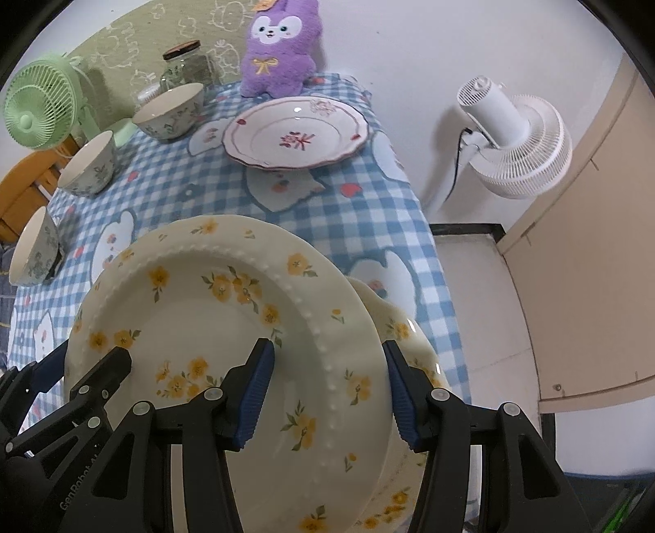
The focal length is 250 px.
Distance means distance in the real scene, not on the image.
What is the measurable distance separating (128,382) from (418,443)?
0.16m

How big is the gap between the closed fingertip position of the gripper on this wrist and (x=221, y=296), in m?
0.07

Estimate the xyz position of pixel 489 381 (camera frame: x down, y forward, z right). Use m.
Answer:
(0.421, 0.840, 0.694)

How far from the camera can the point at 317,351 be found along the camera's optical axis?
10.2 cm

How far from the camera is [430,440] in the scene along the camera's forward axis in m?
0.06

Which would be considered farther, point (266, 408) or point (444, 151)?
point (444, 151)

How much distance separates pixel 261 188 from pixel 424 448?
10.43 inches

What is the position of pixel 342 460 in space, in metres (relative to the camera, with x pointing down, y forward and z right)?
(0.069, 0.080, 0.007)

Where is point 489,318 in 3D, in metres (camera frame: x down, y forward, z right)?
(0.164, 0.948, 0.734)

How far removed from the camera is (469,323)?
94.3 cm

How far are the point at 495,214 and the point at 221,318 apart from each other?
4.065 ft

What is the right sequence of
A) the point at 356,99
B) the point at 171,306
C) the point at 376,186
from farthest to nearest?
the point at 356,99
the point at 376,186
the point at 171,306

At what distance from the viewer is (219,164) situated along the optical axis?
272 millimetres

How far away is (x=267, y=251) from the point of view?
0.400 feet

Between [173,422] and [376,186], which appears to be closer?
[173,422]

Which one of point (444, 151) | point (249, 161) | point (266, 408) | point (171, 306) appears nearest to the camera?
point (266, 408)

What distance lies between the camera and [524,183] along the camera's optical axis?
0.35 m

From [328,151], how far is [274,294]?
0.734 ft

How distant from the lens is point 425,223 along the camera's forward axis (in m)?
0.24

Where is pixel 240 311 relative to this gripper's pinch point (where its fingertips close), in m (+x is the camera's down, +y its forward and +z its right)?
(-0.020, 0.001, -0.047)

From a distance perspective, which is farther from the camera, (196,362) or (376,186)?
(376,186)

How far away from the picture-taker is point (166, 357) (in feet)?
0.41

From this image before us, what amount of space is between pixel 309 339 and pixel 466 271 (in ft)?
3.74

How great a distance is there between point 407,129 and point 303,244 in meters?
0.63

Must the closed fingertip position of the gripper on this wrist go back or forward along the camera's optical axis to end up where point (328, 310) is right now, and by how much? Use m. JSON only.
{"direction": "back", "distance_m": 0.021}

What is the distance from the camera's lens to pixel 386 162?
270 millimetres

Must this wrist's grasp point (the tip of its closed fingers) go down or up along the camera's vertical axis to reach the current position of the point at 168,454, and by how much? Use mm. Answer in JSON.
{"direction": "down", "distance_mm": 22}
